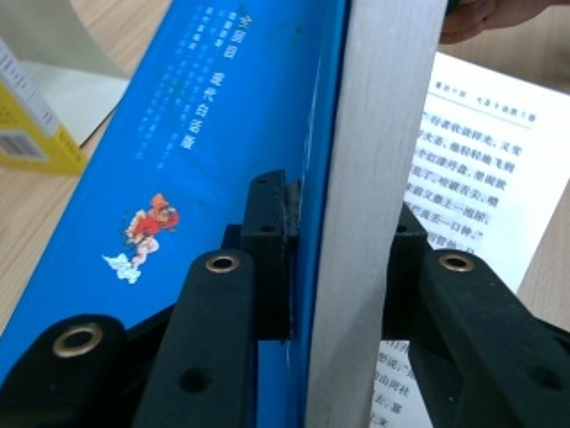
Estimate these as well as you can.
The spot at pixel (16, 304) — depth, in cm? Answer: 23
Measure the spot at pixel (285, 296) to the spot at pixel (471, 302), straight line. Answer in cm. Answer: 4
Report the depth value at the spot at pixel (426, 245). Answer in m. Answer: 0.08
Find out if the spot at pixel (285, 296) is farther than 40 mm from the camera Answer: Yes
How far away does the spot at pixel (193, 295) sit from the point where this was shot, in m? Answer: 0.07
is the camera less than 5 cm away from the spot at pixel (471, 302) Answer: No
